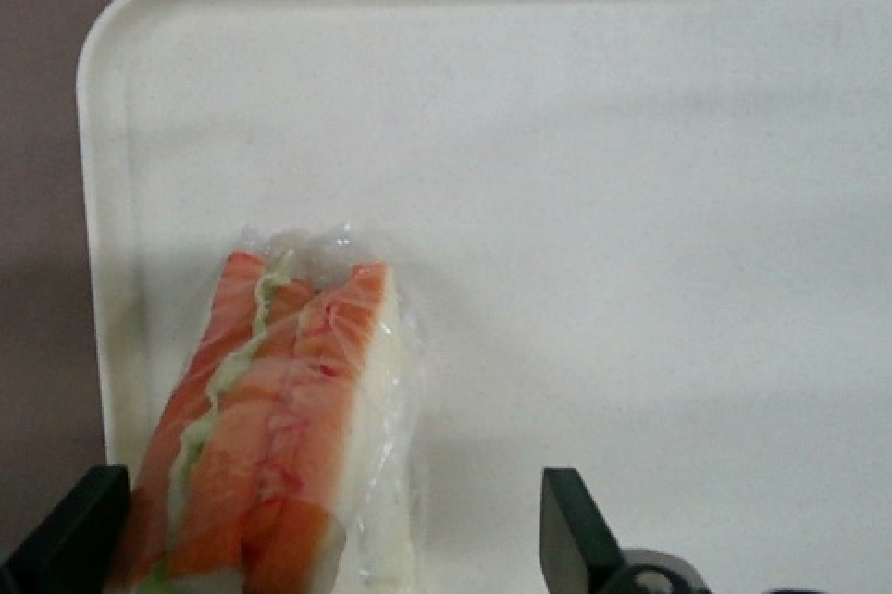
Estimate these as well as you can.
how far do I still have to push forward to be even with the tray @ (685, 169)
Approximately 7.4 cm

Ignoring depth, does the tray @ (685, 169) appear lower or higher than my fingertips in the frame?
Higher

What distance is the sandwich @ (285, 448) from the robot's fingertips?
Approximately 1.8 cm

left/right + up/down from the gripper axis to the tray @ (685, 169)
10.4 cm right, 6.7 cm up

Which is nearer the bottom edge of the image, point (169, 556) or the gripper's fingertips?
Point (169, 556)

